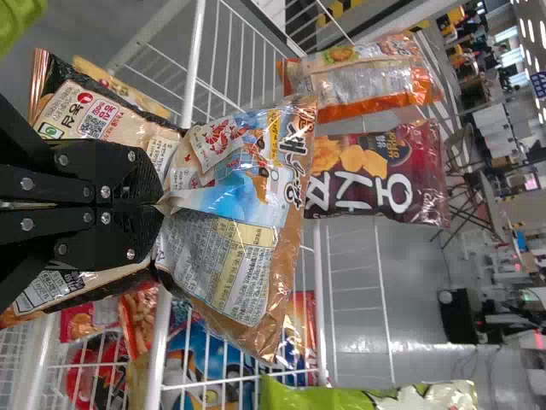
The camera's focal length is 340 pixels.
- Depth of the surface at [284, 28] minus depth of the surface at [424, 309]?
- approx. -829 mm
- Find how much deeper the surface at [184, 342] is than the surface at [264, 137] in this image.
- approx. 305 mm
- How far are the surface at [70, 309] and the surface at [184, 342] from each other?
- approx. 164 mm
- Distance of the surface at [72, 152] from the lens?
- approx. 119 mm
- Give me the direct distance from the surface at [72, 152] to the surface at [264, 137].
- approx. 94 mm
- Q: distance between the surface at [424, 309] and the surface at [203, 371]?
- approx. 3371 mm
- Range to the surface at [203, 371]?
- approx. 446 mm
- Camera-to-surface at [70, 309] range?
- approx. 462 mm
